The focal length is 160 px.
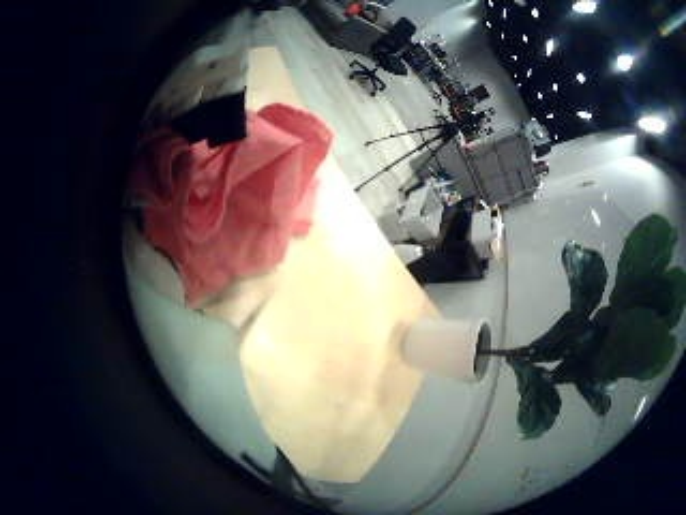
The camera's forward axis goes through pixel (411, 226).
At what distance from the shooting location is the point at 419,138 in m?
2.60

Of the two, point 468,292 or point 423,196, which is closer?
point 468,292

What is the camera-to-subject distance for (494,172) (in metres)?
1.69

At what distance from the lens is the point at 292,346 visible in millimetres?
204

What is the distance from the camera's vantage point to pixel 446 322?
1.302 feet

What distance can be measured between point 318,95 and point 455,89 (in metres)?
5.66

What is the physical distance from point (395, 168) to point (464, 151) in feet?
2.73

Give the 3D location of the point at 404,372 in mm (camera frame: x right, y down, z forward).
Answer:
(-23, 427, 368)

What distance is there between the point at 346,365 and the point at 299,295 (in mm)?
189

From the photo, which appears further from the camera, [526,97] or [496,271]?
[526,97]

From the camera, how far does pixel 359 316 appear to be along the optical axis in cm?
33.2

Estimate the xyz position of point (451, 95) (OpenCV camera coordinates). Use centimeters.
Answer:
(143.7, -478.7, 473.4)

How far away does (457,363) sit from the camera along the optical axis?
0.29 metres

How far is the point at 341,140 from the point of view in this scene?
4.327 feet

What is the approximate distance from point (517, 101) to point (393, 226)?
797.6 cm

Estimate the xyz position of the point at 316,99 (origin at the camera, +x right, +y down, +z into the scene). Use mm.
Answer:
(-930, -1235, 1145)

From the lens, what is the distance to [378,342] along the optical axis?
1.133 feet

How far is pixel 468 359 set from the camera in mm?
281

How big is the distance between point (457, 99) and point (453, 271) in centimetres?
623.1

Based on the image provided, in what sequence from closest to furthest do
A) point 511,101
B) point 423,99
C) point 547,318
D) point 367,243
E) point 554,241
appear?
1. point 367,243
2. point 547,318
3. point 554,241
4. point 423,99
5. point 511,101

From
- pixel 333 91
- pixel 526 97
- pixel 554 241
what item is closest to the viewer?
pixel 554 241

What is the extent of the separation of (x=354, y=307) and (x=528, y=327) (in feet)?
3.08

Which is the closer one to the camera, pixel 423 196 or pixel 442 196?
pixel 423 196
